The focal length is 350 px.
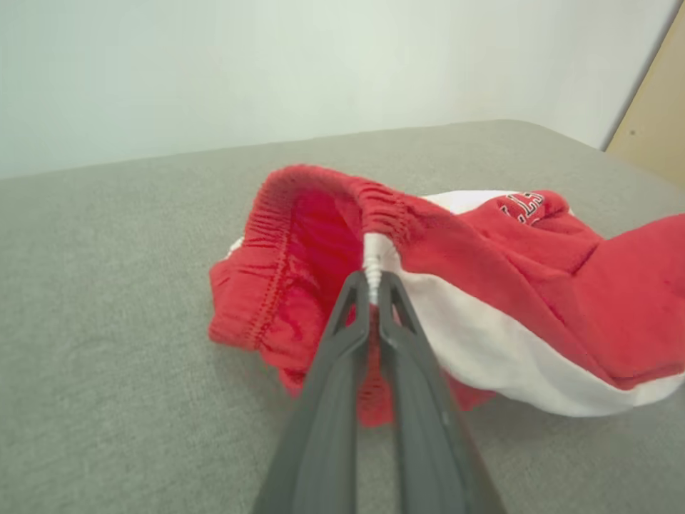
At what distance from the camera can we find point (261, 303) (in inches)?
5.92

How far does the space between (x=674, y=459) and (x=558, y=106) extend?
1.076 meters

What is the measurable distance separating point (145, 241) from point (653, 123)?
59.32 inches

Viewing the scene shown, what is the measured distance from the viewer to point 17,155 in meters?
0.439

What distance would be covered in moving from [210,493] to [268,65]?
0.554 meters

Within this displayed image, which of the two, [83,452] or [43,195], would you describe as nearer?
[83,452]

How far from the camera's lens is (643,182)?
0.446 meters

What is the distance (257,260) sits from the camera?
0.518 feet

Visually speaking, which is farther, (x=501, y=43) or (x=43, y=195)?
(x=501, y=43)

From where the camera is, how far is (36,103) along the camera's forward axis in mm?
419

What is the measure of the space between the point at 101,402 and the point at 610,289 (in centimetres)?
25.8

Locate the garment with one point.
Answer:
(530,300)

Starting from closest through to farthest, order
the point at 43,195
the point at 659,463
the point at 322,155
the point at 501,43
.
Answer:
1. the point at 659,463
2. the point at 43,195
3. the point at 322,155
4. the point at 501,43

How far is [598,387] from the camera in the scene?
5.53 inches

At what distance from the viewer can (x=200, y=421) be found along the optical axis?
0.157m

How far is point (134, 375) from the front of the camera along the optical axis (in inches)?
6.60

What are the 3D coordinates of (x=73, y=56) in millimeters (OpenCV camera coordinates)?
(-324, -242, 412)

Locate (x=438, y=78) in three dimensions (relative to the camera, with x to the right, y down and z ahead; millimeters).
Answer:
(199, -371, 706)
